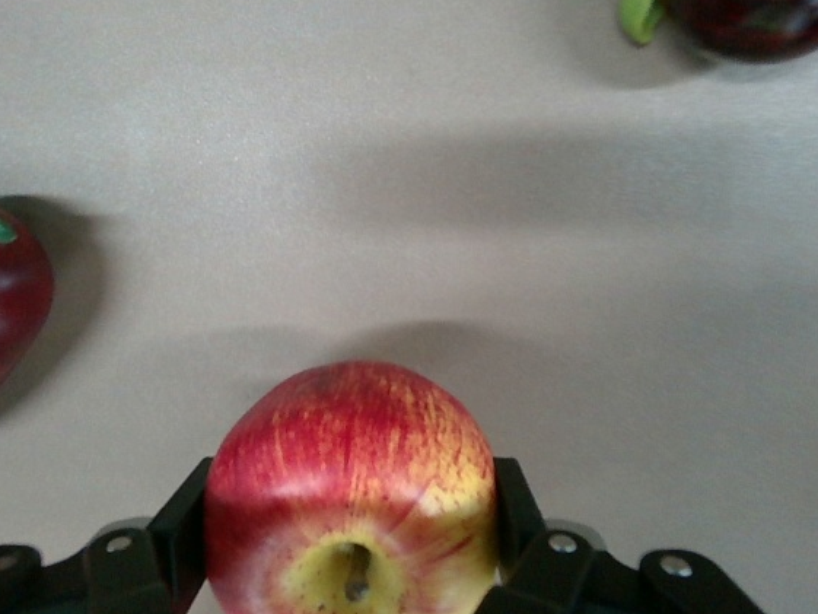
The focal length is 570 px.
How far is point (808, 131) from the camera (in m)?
0.181
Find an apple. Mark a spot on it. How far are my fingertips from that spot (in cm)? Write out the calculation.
Where the fingertips would meet: at (358, 500), depth ≈ 16.4 cm
Apple: at (352, 487), depth ≈ 11.5 cm
Ahead = object depth − fingertip depth = 11.5 − 16.4 = -4.9 cm
Right of the fingertips ≈ 0.2 cm
Down from the fingertips ≈ -2.1 cm
Distance = √(ahead² + right² + down²) = √((-4.9)² + 0.2² + (-2.1)²) = 5.3 cm
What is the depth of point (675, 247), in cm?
18.9
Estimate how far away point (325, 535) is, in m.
0.116
